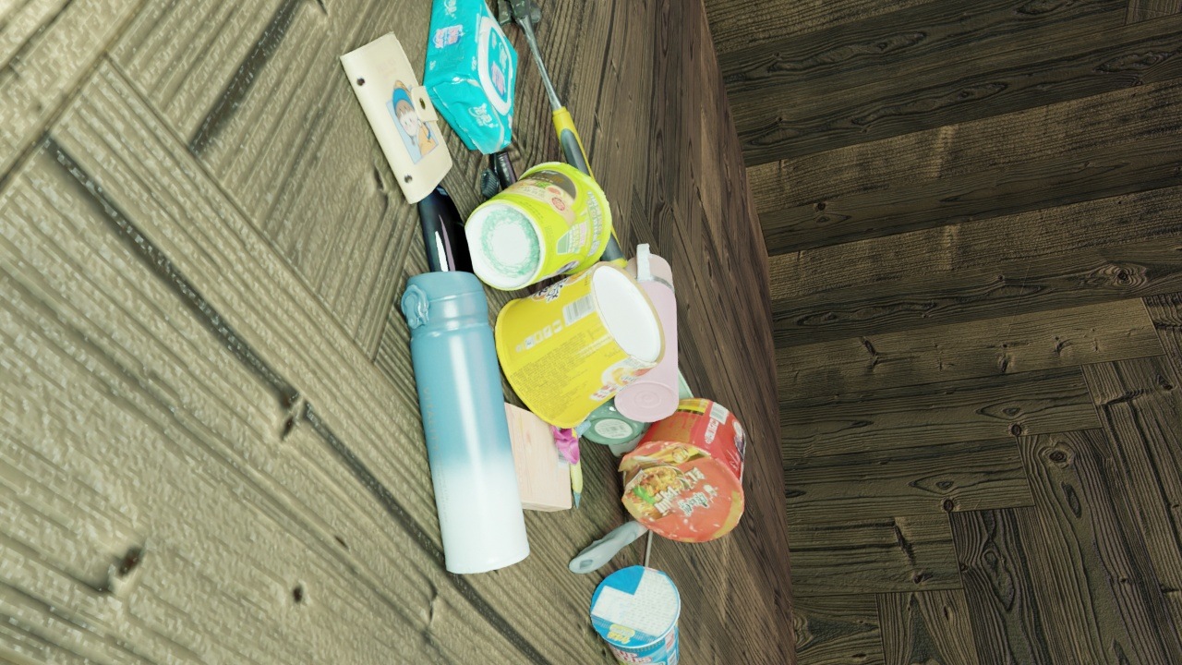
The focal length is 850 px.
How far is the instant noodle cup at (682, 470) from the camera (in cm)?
93.9
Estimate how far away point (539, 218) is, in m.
0.723
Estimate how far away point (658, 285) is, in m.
0.873
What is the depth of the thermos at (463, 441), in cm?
63.0
